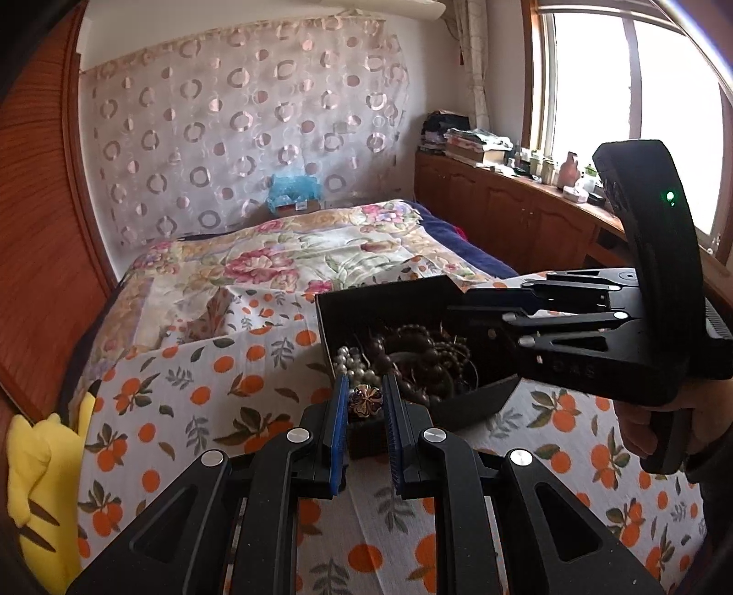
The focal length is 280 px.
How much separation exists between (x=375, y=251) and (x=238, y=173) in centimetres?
127.7

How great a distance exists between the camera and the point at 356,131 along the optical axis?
1717 mm

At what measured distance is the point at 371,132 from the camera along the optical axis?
1.75 meters

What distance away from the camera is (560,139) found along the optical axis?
4.282 ft

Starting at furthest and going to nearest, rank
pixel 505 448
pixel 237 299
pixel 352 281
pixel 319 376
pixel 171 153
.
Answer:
pixel 171 153 > pixel 352 281 > pixel 237 299 > pixel 319 376 > pixel 505 448

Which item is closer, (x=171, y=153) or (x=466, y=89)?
(x=171, y=153)

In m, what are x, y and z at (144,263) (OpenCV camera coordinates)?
(-0.963, -0.208, 0.935)

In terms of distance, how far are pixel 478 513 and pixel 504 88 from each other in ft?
7.57

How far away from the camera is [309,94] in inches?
57.25

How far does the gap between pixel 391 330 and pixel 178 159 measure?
1953 millimetres

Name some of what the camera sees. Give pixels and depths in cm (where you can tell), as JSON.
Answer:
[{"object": "black box", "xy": [385, 293], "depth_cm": 25.3}, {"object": "small flower-shaped brooch", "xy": [364, 399], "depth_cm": 12.6}, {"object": "yellow plush toy", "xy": [32, 458]}, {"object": "floral quilt", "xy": [298, 261], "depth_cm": 99.3}, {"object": "orange-print cloth", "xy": [206, 398], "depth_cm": 21.6}]

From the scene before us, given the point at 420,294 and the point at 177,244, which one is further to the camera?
the point at 177,244

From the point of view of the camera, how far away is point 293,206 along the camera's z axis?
172.0 cm

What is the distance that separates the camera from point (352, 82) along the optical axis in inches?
58.20

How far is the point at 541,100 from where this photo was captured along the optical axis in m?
1.23

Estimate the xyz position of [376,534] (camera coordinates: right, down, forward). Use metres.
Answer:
(0.007, 0.142, 0.138)

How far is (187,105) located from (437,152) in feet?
5.94

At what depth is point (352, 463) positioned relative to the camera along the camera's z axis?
0.18 metres
